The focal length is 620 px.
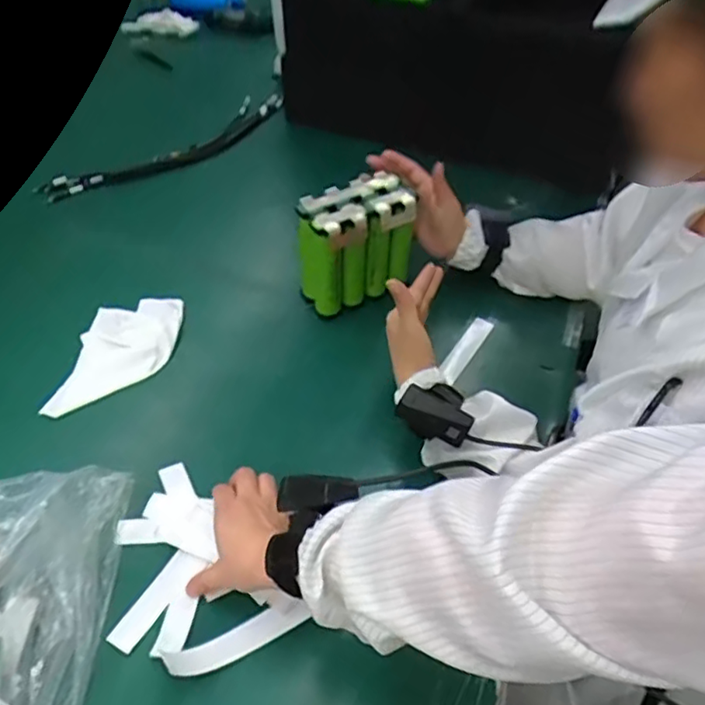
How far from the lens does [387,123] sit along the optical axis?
978 mm

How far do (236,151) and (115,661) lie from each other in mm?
769

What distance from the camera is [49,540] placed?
1.785ft

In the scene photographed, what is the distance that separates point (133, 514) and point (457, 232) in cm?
48.6

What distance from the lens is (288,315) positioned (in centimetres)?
78.6

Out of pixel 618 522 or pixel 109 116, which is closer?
pixel 618 522

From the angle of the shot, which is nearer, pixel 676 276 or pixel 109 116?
pixel 676 276

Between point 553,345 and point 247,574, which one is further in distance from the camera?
point 553,345

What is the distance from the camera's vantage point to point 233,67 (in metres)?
1.194

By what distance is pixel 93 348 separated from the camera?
0.743 metres

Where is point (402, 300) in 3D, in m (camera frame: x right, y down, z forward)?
(0.050, -0.052, 0.625)

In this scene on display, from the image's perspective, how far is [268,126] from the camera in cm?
107.2

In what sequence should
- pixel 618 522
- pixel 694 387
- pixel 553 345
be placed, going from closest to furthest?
pixel 618 522 → pixel 694 387 → pixel 553 345

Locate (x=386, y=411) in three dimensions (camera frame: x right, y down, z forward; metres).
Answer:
(0.037, 0.065, 0.679)

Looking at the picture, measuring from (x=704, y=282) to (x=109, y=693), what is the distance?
1.930 ft

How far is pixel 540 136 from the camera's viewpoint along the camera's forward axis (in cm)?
77.1

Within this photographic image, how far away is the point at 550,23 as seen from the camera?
22.96 inches

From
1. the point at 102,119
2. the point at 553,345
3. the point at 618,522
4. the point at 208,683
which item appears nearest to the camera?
the point at 618,522

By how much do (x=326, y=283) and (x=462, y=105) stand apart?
0.309 meters

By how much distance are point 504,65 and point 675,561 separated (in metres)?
0.645

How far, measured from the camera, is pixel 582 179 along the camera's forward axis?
0.816 meters

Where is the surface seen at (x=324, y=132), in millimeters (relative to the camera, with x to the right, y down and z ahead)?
(-48, -373, 1055)

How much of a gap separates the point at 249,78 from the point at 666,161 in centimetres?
82.1
